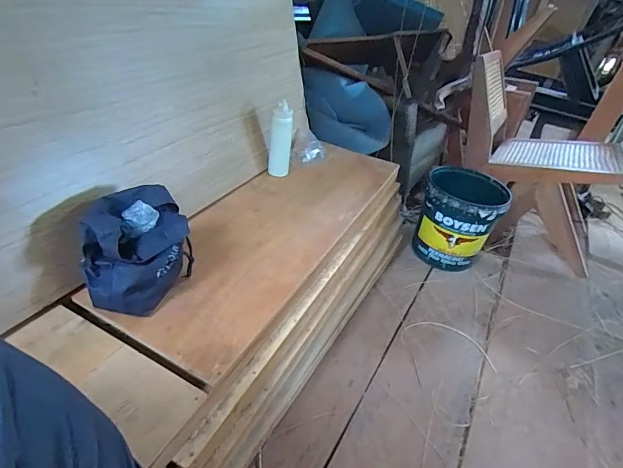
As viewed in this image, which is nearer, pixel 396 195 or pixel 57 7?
pixel 57 7

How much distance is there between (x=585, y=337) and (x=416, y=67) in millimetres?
1247

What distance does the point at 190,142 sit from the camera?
1034mm

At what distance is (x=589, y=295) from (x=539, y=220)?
0.53 m

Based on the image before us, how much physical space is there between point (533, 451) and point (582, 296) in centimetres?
79.3

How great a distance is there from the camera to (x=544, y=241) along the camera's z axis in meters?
1.89

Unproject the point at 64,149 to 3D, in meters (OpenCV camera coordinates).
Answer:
(-0.472, -0.161, 0.758)

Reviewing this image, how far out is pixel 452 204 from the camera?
4.608ft

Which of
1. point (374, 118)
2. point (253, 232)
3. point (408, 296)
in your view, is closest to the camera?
point (253, 232)

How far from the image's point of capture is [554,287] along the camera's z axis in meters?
1.57

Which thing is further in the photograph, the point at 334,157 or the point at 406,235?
the point at 406,235

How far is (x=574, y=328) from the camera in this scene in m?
1.38

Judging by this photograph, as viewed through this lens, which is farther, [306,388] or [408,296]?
[408,296]

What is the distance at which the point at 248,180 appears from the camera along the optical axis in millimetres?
1228

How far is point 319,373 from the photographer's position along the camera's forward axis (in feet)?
3.64

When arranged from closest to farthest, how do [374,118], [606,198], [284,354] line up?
[284,354], [374,118], [606,198]

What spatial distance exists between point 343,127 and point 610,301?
1.24 metres

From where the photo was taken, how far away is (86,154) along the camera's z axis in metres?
0.80

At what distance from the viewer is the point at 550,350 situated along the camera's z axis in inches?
50.54

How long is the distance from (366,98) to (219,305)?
3.486 ft

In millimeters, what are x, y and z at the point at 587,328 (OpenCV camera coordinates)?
(966, 329, 1388)

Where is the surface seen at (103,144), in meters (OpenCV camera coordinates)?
(-0.432, -0.185, 0.825)

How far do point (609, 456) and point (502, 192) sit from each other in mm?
872
